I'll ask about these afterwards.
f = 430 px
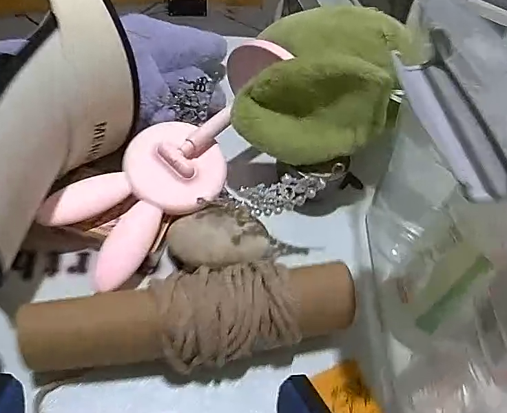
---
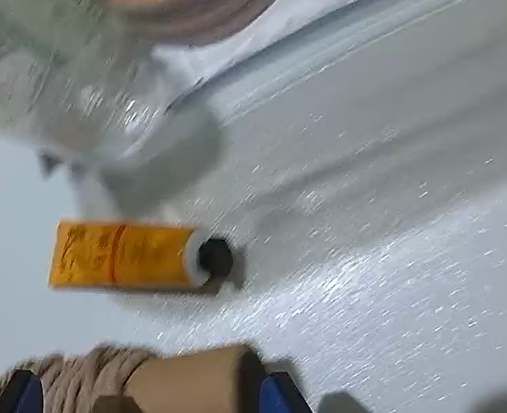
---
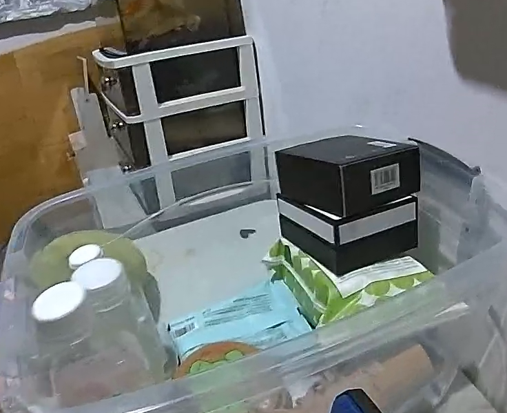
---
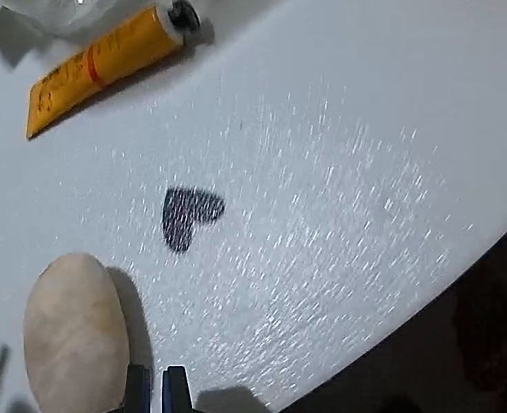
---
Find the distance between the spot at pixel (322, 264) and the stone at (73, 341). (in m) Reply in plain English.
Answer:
About 0.092 m.
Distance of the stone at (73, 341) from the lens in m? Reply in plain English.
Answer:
The stone at (73, 341) sits about 0.136 m away.
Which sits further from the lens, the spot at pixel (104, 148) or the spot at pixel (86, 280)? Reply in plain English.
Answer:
Looks like the spot at pixel (104, 148).
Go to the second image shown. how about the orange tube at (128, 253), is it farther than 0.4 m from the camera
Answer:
No.
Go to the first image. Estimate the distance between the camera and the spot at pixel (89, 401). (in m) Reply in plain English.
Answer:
Roughly 0.215 m.
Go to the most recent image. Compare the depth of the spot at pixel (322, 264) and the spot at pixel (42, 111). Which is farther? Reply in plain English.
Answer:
The spot at pixel (42, 111) is further.
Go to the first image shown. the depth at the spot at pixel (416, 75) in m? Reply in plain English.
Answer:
Estimated at 0.176 m.
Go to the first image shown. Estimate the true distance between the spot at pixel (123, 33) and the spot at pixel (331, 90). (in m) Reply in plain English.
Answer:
About 0.143 m, straight-line.
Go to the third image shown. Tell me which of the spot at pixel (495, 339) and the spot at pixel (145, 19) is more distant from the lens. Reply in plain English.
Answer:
That's the spot at pixel (145, 19).
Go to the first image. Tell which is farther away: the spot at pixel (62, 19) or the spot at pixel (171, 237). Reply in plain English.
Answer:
The spot at pixel (171, 237) is further away.
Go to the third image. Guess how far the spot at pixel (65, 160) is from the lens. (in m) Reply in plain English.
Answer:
About 1.080 m from the camera.
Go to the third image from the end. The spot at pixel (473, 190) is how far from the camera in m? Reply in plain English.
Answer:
Around 0.140 m.
